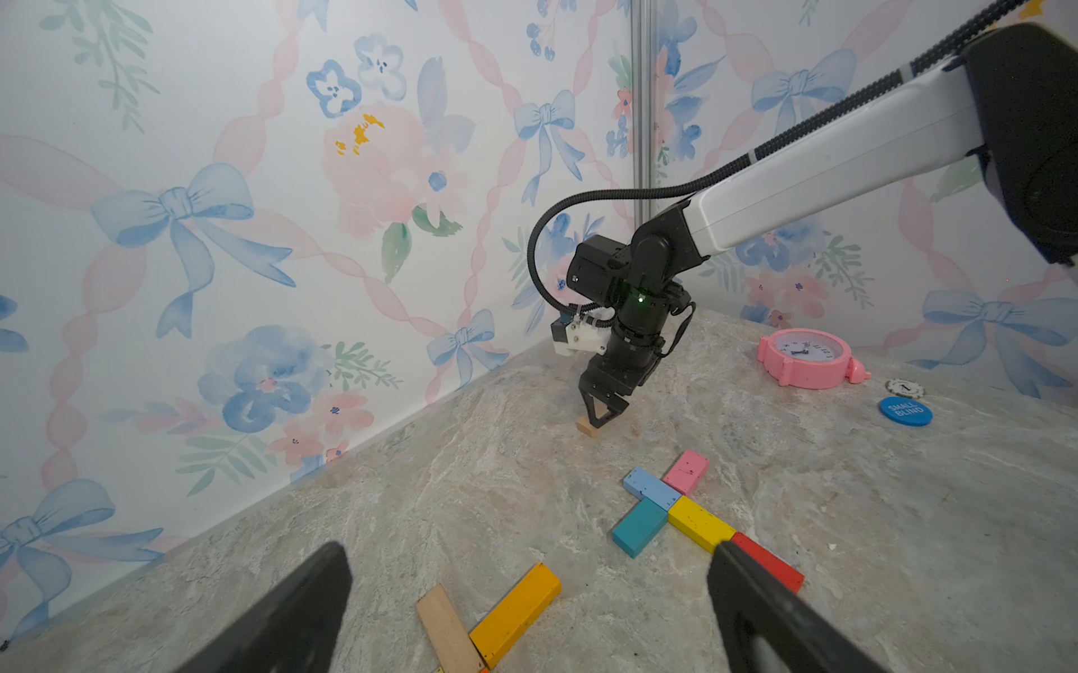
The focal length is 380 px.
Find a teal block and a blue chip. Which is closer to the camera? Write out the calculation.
Teal block: at (642, 524), depth ≈ 40.3 cm
Blue chip: at (907, 412), depth ≈ 48.0 cm
Comparison: 40.3 < 48.0
Answer: teal block
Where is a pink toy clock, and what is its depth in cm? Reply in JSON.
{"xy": [806, 358], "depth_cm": 57.0}
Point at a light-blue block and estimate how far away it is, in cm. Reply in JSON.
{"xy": [649, 487], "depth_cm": 44.0}
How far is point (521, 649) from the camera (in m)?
0.337
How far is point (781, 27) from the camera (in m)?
0.580
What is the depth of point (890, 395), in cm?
51.7
